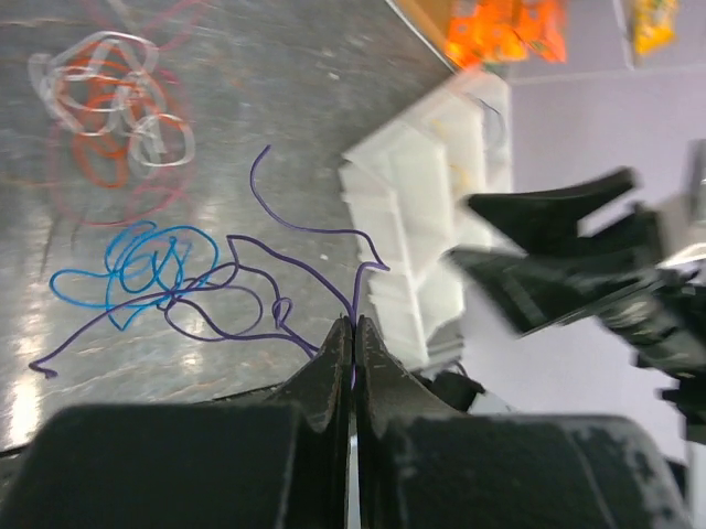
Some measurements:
Along the camera's viewing axis, the white bin @ x=425, y=220 is 23.9 inches out.
The range from the camera to the desk @ x=276, y=77 is 16.2 inches.
From the viewpoint of this photo, the point at x=588, y=24 is 32.5 inches away.
The segment joining the point at x=89, y=141 and the white bin @ x=425, y=220 has a length of 16.5 inches.
Of the two, the point at x=523, y=109 and the point at x=89, y=141, the one nearest the camera is the point at x=89, y=141.
